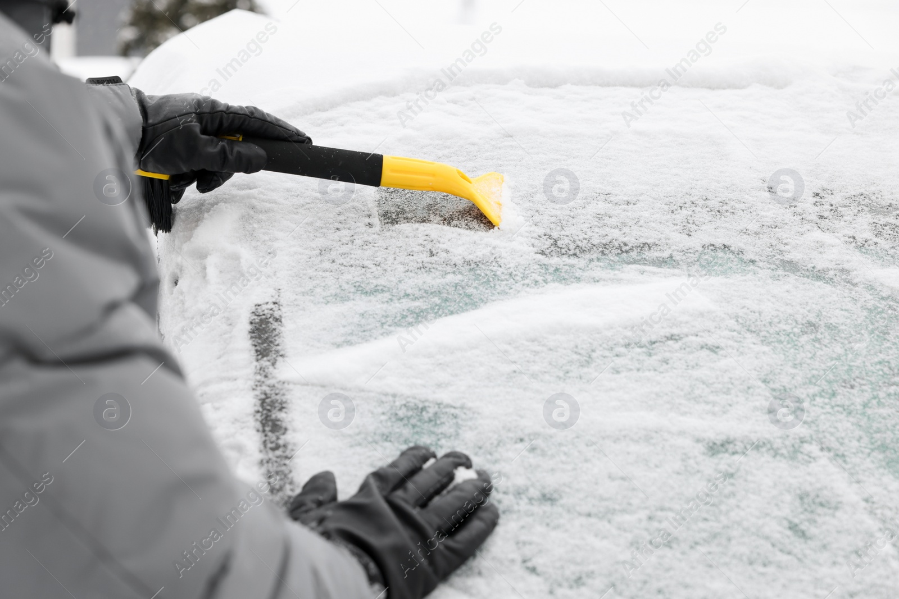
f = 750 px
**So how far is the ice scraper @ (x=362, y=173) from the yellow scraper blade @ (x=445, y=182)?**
86 mm

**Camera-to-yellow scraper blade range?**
781 mm

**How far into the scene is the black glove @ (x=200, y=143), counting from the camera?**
734 mm

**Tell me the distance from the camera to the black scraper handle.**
765 mm

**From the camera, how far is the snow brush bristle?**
765 mm

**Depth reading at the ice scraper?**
767 mm

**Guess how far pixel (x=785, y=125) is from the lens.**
927 mm

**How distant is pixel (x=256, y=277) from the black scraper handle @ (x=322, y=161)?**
144 mm

